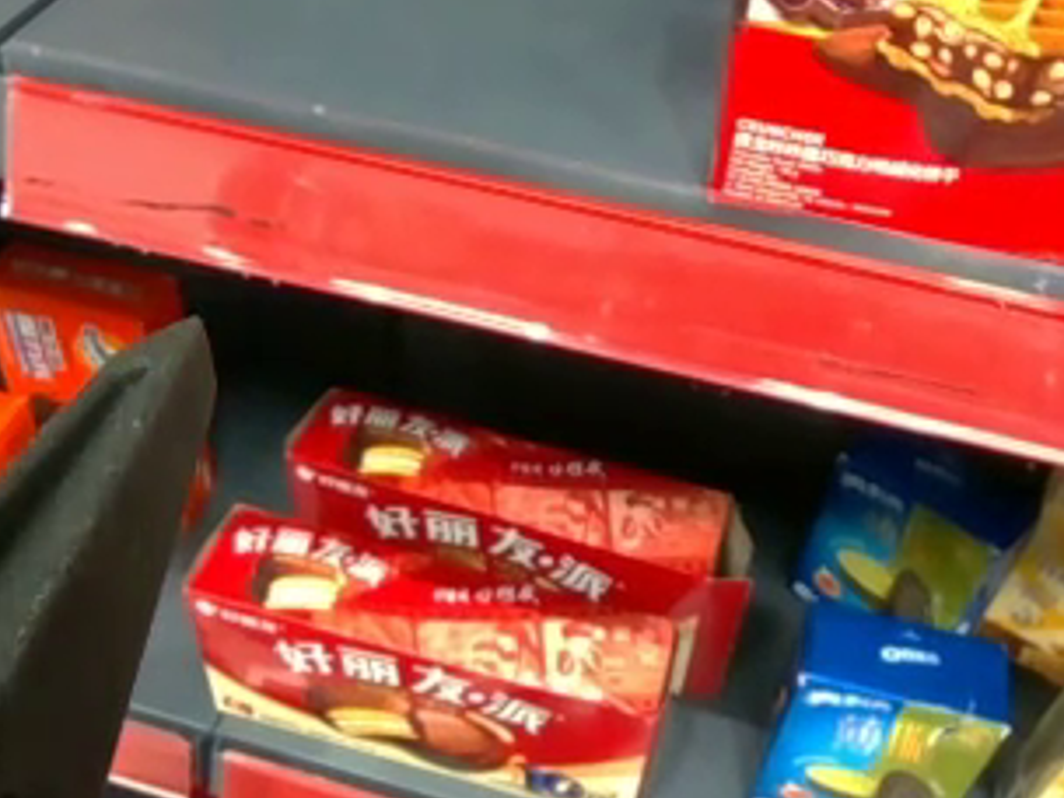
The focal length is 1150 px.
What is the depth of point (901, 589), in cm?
66.8
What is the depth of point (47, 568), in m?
0.086
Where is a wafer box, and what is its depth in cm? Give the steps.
Pixel: (593, 530)
Edges: (312, 409), (742, 612)
Span in pixels = sqrt((742 - 312)^2 + (612 - 409)^2) = 476 px
True span ≈ 25.9 cm
Depth = focal length * true span / span in pixels = 1150 * 25.9 / 476 = 62.6 cm
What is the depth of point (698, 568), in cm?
58.5
